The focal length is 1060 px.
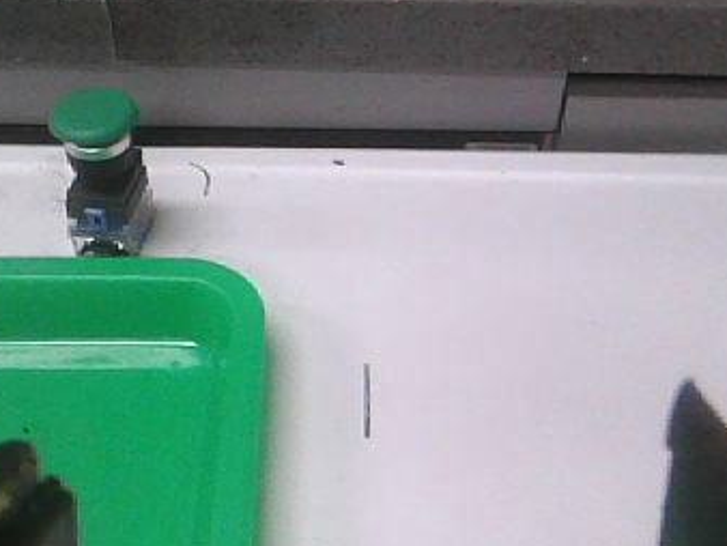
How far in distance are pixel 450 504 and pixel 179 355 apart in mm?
131

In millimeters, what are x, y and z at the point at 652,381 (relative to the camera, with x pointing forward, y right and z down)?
(458, 123, 46)

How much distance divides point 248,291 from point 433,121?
0.567ft

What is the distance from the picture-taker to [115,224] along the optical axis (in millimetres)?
482

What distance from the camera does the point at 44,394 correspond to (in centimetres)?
43.9

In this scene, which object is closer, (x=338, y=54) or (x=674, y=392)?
(x=674, y=392)

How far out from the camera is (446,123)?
0.567m

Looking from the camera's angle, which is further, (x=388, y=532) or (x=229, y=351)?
(x=229, y=351)

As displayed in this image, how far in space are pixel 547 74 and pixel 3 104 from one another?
0.927ft

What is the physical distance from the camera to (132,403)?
437mm

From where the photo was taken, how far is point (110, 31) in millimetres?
506

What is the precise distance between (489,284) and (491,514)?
0.401 ft

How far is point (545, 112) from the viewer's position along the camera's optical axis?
1.841 ft

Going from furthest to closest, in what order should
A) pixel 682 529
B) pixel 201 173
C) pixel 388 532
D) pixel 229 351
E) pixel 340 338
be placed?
pixel 201 173 → pixel 340 338 → pixel 229 351 → pixel 388 532 → pixel 682 529

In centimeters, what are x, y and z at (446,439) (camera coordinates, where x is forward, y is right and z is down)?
(43.2, 3.3, 6.7)

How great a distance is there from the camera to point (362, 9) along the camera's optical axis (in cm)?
49.8

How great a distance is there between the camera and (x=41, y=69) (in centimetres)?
52.8

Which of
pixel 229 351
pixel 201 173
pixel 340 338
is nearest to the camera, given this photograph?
pixel 229 351

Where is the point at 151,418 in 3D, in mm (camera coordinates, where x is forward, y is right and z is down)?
(432, -86, 59)

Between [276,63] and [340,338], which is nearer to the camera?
[340,338]

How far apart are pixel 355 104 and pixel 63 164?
0.516 ft

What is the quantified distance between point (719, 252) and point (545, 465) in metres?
0.160

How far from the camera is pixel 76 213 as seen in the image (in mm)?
480
